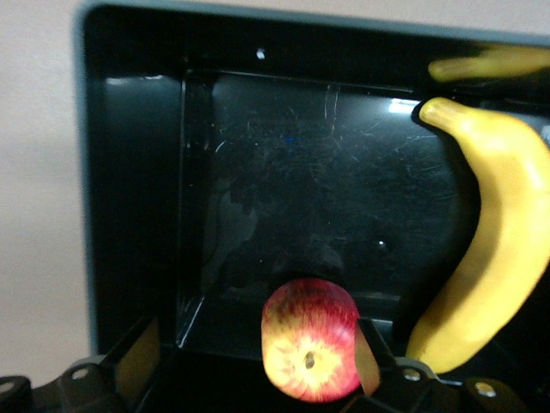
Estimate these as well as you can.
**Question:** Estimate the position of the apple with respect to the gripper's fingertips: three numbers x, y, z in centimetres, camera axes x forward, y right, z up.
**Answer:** (3.3, 3.0, 0.1)

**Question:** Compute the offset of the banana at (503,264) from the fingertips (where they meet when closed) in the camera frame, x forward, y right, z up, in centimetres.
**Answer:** (3.8, 14.8, 2.9)

